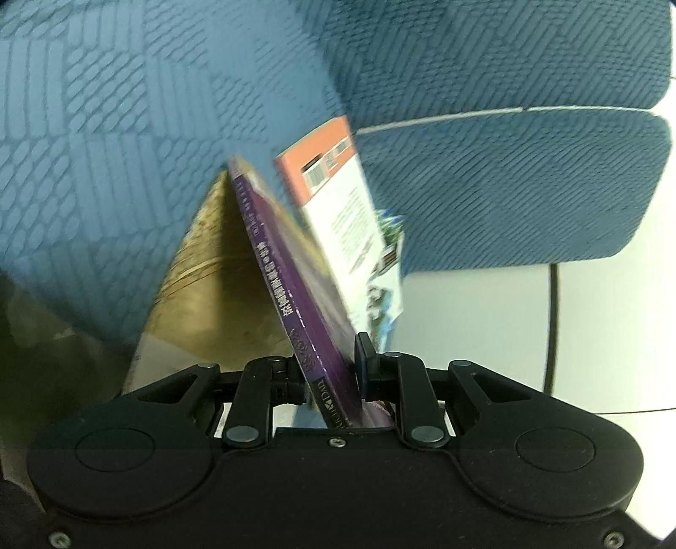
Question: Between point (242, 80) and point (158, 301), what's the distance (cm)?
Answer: The distance is about 19.9 cm.

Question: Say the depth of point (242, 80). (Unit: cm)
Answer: Point (242, 80) sits about 24.0 cm away.

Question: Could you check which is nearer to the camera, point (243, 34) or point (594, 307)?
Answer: Going with point (243, 34).

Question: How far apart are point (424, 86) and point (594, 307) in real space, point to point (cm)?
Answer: Estimated: 59.9 cm.

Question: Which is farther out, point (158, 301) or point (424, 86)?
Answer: Point (424, 86) is the farther one.

